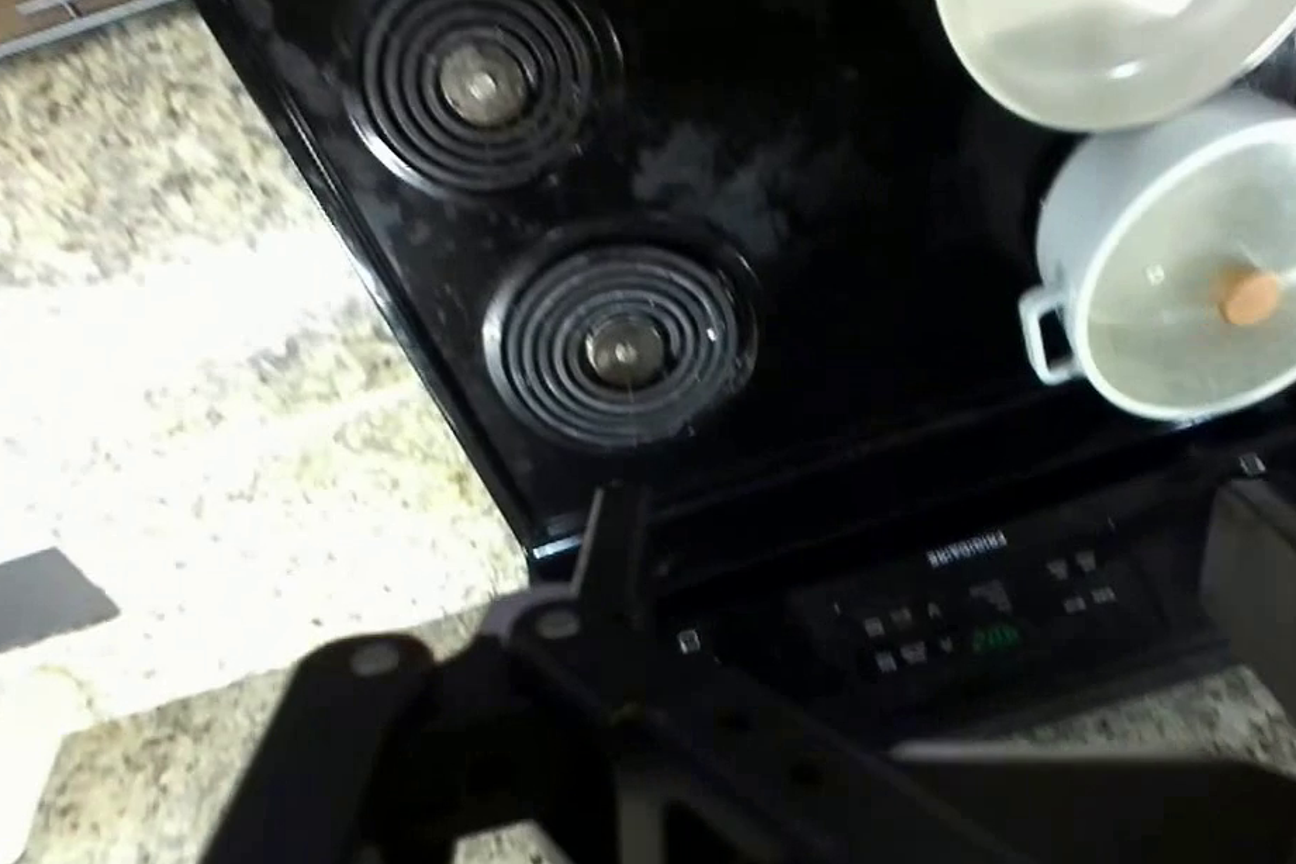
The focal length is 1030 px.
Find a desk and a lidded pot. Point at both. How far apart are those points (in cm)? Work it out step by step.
Desk: pixel (189, 369), depth ≈ 84.8 cm
Lidded pot: pixel (1193, 256), depth ≈ 74.8 cm
Gap across the image ≈ 78.5 cm
Depth gap = 84.8 - 74.8 = 10.0 cm
Total distance = √(gap across the image² + depth gap²) = √(78.5² + 10.0²) = 79.1 cm
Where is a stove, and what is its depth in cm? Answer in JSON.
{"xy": [877, 299], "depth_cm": 84.8}
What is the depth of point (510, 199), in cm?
74.2
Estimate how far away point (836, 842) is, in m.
0.076
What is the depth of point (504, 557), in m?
1.042
